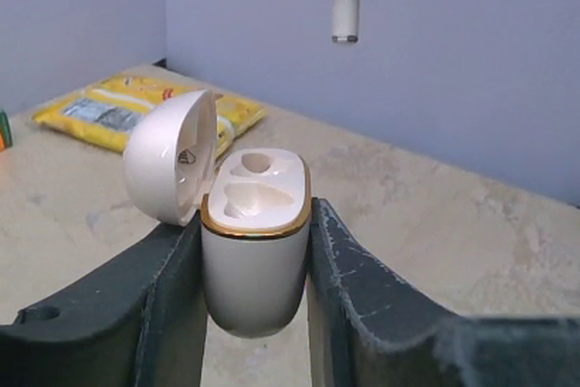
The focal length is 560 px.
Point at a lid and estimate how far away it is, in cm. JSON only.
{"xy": [169, 155], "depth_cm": 10.5}
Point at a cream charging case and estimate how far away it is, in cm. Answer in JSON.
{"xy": [257, 202], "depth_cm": 11.9}
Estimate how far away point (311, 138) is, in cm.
71.5
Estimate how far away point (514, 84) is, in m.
0.65
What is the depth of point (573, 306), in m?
0.48
